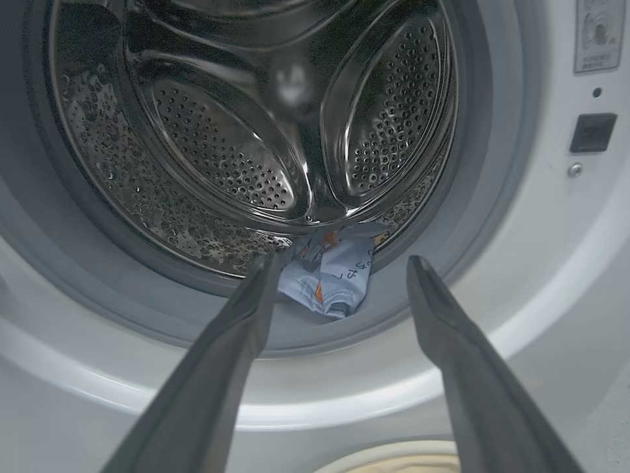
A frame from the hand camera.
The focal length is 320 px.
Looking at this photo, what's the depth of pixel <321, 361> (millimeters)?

Estimated at 274 millimeters.

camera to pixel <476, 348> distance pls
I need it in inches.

Depth: 2.5 inches.

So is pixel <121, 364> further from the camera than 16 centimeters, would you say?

yep

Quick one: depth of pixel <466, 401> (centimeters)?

It's about 6.2 centimeters away.

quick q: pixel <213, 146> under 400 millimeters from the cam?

nope

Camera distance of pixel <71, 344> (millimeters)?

It's roughly 266 millimeters from the lens.

